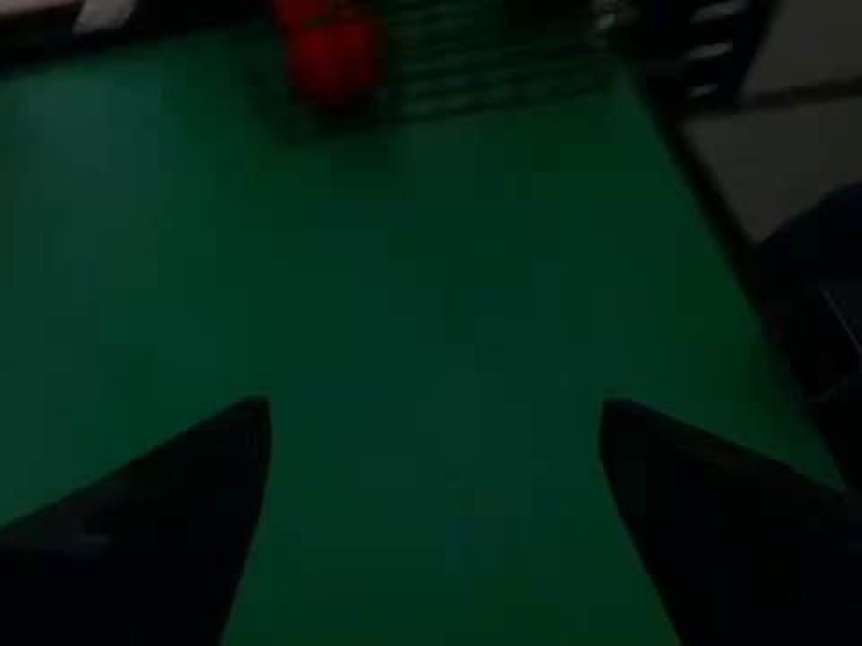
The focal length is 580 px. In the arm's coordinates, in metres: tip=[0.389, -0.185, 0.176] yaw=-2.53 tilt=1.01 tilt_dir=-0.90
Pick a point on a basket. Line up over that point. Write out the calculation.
Basket: pixel (424, 65)
Spot straight below the gripper: (458, 615)
Gap right in the image ~ 0.003 m
Gap up in the image ~ 0.391 m
Image right, in the arm's axes = (cos(yaw), sin(yaw)) = (cos(-2.53), sin(-2.53)) = (-0.819, -0.574)
Image up, in the arm's axes = (-sin(yaw), cos(yaw)) = (0.574, -0.819)
Move = gap right * image right + gap up * image up = 0.003 * (-0.819, -0.574) + 0.391 * (0.574, -0.819) = (0.222, -0.322) m
Target = tip + move = (0.389, -0.185) + (0.222, -0.322) = (0.611, -0.507) m
Distance to move = sqrt(0.222**2 + (-0.322)**2) = 0.391 m
Lined up already (within 0.02 m)? 0.391 >= 0.02, so no
